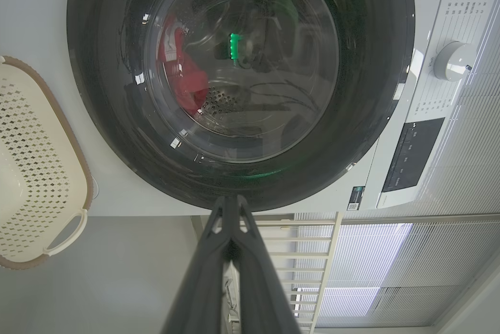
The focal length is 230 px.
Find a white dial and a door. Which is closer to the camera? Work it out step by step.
White dial: at (452, 61), depth ~ 33.3 cm
Door: at (101, 116), depth ~ 37.6 cm
Comparison: 33.3 < 37.6
Closer to the camera: white dial
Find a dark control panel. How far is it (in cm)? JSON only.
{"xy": [412, 154], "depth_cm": 43.5}
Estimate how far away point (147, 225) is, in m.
1.02
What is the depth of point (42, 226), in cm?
41.9
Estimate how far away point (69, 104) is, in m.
0.42
